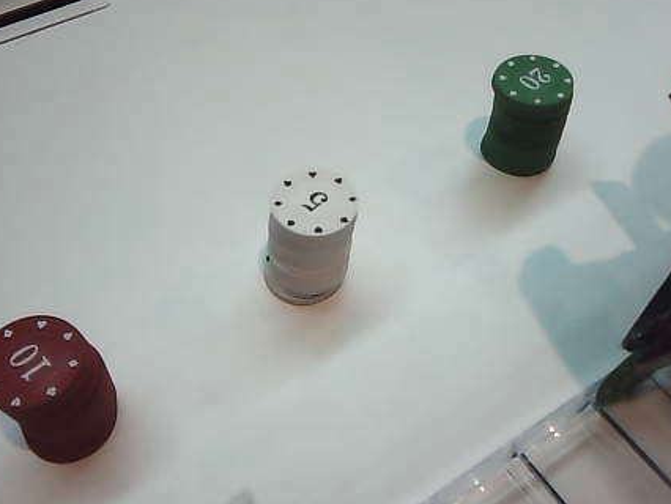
Question: Report the depth value at the spot at x=391, y=178.
A: 21.5 in B: 30.5 in C: 15.2 in
Answer: C

Question: The spot at x=352, y=169 or the spot at x=418, y=454: which one is nearer the camera?
A: the spot at x=352, y=169 B: the spot at x=418, y=454
Answer: B

Question: Report the point-to-point distance between the spot at x=352, y=169 and the spot at x=391, y=178.
A: 1.7 in B: 0.9 in
Answer: B

Question: Which is farther away in this picture, the spot at x=140, y=41 or the spot at x=460, y=470?
A: the spot at x=460, y=470 B: the spot at x=140, y=41
Answer: B

